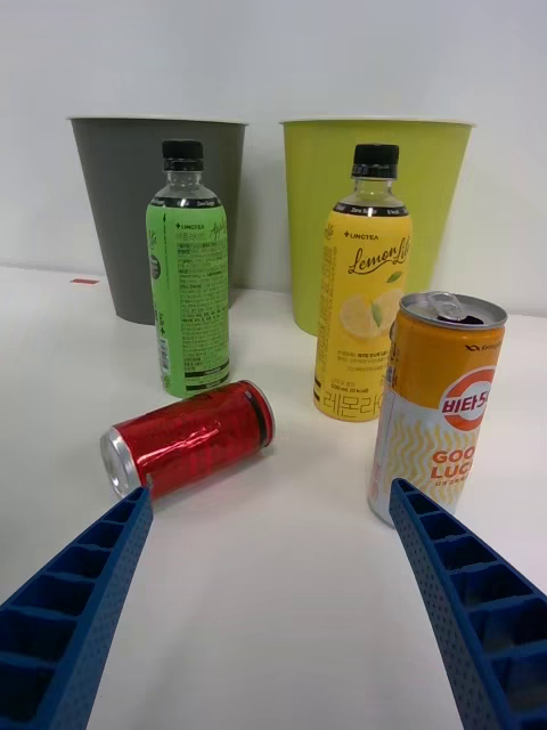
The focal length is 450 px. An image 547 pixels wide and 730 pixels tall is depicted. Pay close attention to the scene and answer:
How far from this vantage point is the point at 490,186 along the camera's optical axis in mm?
558

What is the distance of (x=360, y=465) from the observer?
1.051 ft

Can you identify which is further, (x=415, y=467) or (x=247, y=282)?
(x=247, y=282)

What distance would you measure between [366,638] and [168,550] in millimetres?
114

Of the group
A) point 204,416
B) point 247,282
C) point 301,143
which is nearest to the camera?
point 204,416

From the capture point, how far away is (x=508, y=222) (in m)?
0.57

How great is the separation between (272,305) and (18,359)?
1.070 feet

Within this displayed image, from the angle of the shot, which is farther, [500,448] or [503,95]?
[503,95]

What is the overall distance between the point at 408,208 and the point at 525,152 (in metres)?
0.22

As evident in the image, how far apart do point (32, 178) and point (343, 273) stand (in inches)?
23.79

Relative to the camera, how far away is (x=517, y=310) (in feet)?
2.04

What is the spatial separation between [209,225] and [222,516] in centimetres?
20.8

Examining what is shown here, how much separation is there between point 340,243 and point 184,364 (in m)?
0.16

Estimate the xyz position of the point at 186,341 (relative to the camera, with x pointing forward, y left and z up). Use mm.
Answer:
(369, 71, 20)

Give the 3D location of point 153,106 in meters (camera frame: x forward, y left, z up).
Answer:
(0.596, 0.160, 0.349)

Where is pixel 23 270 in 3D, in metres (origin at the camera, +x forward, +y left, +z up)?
(0.763, 0.428, 0.164)

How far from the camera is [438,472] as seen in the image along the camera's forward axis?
0.24 metres

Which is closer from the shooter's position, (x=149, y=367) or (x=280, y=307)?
(x=149, y=367)

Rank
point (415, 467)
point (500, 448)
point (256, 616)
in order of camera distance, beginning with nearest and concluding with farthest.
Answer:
point (256, 616), point (415, 467), point (500, 448)

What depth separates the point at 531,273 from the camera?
0.60 metres

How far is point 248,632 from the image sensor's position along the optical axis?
0.685 ft

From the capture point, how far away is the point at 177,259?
1.110 ft

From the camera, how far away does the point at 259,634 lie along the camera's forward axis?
0.21 m
